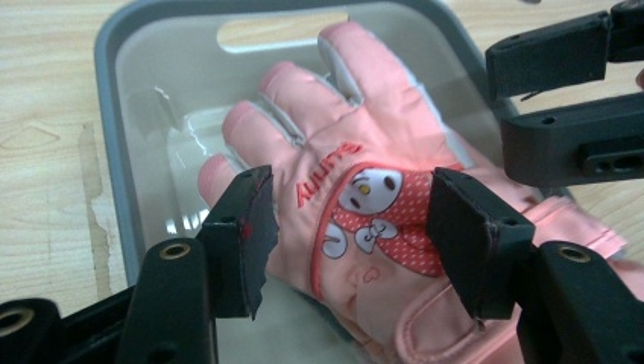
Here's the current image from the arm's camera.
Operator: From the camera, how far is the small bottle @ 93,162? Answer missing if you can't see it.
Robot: missing
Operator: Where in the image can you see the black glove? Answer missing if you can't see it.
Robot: missing
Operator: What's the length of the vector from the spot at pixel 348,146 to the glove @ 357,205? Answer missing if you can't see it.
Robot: 2.0 centimetres.
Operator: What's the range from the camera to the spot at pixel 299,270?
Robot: 11.8 centimetres.
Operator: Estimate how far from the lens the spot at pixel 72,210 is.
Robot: 19.8 centimetres.
